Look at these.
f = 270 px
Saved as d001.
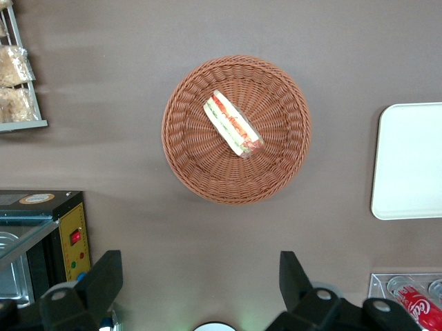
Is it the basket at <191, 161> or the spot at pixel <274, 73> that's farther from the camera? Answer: basket at <191, 161>
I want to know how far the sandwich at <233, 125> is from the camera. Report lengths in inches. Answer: 18.8
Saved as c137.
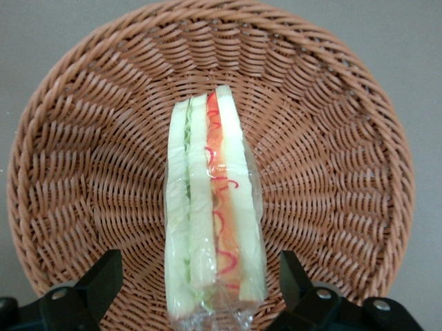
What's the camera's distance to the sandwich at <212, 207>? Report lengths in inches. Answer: 5.2
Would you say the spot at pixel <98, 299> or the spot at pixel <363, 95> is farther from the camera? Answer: spot at pixel <363, 95>
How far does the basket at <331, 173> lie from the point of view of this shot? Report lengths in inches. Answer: 9.1
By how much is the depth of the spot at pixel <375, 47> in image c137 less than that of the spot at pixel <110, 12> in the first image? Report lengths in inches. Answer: 11.5
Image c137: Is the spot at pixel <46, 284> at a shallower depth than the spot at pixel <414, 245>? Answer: yes
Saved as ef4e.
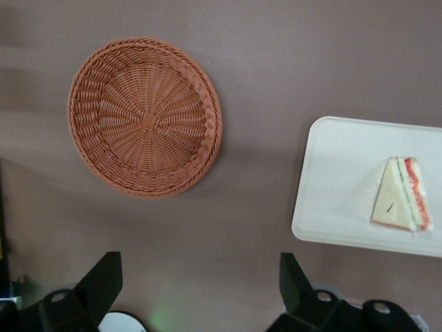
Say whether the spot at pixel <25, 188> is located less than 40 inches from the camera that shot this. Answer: yes
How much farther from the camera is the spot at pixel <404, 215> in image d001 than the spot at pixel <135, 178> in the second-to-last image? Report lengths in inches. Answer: 15.6
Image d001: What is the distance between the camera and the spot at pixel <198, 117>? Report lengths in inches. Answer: 22.1
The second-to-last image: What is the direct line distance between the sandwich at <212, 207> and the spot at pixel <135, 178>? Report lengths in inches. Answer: 4.9
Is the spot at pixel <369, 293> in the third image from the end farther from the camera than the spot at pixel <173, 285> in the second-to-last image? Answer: yes
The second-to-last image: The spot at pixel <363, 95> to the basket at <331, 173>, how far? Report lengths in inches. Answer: 3.0
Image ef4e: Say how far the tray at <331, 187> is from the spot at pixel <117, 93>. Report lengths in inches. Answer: 18.5
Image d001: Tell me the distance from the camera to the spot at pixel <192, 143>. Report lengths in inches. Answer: 22.6
